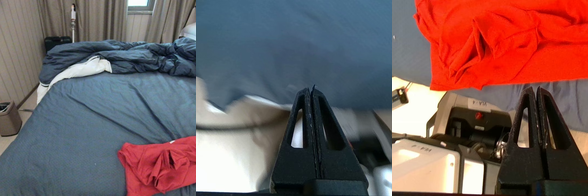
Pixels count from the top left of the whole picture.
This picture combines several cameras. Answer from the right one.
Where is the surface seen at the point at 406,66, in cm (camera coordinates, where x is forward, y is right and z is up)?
(42.1, -17.8, 6.8)

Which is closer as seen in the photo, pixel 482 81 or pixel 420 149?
pixel 482 81

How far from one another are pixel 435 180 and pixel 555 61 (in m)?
0.374

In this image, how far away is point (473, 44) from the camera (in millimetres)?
288

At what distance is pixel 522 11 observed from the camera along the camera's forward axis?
0.788 feet

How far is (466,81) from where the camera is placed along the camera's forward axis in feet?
1.079

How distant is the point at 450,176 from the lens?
46.4 cm

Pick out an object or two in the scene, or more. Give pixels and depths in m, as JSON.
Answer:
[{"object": "garment", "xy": [535, 39], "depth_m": 0.250}]

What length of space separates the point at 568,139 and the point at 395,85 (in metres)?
1.354

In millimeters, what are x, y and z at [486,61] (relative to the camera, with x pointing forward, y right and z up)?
(299, -5, 61)

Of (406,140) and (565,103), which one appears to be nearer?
(565,103)

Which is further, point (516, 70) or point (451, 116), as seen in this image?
point (451, 116)

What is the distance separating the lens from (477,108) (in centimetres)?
75.5

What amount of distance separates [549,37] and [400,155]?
447mm

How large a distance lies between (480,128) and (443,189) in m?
0.333

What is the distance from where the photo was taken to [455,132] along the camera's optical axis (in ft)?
2.842

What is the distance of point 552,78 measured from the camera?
0.870 feet

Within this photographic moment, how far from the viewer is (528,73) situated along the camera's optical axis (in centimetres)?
28.2
